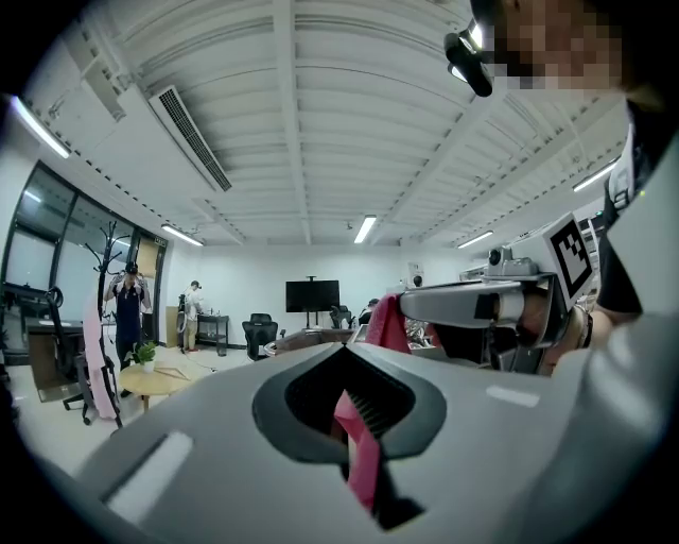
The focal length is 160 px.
- distance camera to the spot at pixel [230, 388]: 5.1 cm.
- the spot at pixel [408, 390] to the spot at pixel [371, 352] dist: 3.5 cm.
- distance from camera to the spot at pixel [265, 372]: 6.6 cm.
- the spot at pixel [408, 396] range from camera: 5.4 cm.
- the spot at pixel [412, 383] distance to camera: 5.9 cm.
